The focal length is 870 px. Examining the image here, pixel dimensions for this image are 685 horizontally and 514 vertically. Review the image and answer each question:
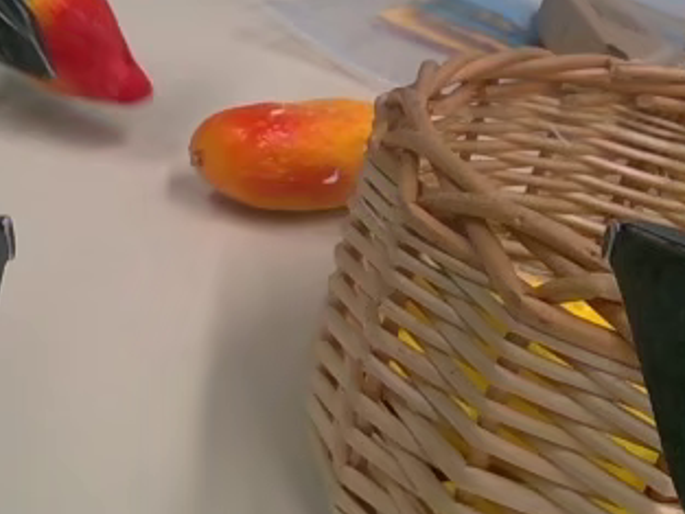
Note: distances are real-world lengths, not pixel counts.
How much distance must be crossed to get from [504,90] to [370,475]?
14.0cm

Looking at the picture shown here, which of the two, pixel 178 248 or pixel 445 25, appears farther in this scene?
pixel 445 25

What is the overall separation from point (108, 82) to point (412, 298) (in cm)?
23.7

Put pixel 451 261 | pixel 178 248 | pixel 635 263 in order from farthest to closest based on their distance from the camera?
pixel 178 248
pixel 451 261
pixel 635 263

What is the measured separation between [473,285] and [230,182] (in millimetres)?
205

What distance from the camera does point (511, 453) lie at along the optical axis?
0.586 feet

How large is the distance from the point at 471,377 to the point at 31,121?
299mm

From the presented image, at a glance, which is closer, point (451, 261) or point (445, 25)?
point (451, 261)

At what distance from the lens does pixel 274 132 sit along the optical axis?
1.176 ft

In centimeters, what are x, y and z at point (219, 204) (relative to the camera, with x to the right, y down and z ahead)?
(-5.6, -2.5, 39.0)

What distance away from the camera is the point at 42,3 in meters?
0.360

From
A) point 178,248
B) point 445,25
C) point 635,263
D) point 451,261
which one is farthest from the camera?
point 445,25

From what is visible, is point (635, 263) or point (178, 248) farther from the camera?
point (178, 248)

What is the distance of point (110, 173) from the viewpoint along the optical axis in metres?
0.385

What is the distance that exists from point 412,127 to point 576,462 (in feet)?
0.248

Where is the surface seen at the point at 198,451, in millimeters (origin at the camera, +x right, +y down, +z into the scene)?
(-42, 55, 250)

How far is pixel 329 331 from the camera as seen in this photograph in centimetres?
23.6

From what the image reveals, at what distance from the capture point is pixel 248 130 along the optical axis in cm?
35.7

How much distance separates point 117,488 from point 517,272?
0.415 feet

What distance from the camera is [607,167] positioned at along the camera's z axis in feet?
1.089

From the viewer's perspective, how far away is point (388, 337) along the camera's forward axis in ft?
0.651

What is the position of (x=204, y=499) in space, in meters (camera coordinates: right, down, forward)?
(-0.037, 0.065, 0.234)

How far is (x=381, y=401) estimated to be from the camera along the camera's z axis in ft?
0.687
